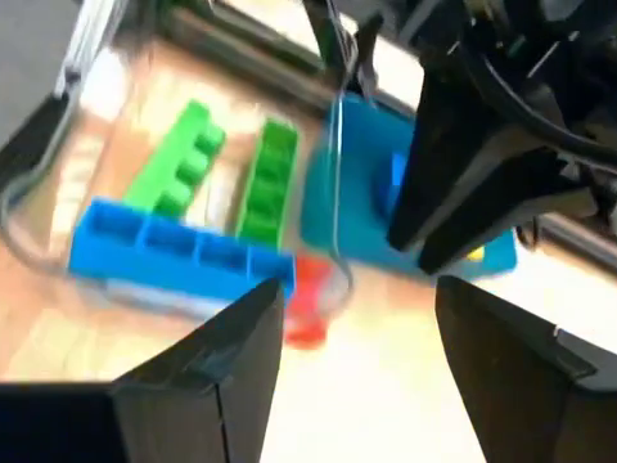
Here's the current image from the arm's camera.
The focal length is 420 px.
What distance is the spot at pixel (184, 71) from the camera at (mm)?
About 386 millimeters from the camera.
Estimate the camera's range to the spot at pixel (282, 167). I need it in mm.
Roughly 339 millimeters.
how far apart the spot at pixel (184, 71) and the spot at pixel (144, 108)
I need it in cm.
Just about 6.1 centimeters.
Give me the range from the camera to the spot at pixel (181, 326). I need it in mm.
Close to 286 millimeters.
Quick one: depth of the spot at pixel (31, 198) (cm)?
Roughly 28.2 centimeters from the viewpoint.
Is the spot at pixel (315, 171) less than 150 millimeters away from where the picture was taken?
No.
